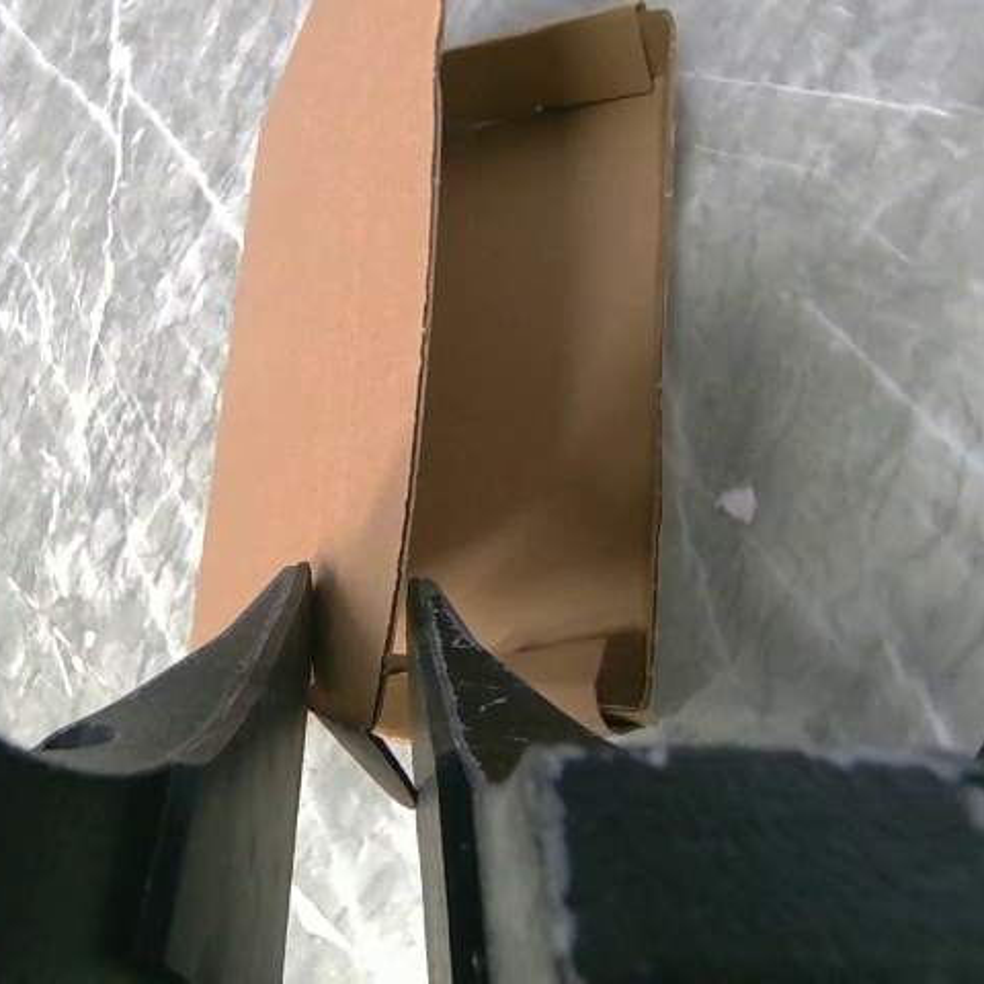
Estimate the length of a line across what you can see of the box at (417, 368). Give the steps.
Physical size ≈ 12.8 cm
Opposite edges: (229, 362), (659, 376)
Size in the image = √((659 - 229)² + (376 - 362)²) = 430 px
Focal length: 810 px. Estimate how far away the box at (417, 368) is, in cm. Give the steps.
Depth = focal length × physical size / size in the image = 810 × 12.8 / 430 = 24.1 cm
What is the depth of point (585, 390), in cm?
24.1
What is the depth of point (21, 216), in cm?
40.3
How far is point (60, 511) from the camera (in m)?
0.341
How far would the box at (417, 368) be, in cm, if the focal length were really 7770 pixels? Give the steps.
Depth = focal length × physical size / size in the image = 7770 × 12.8 / 430 = 231.3 cm
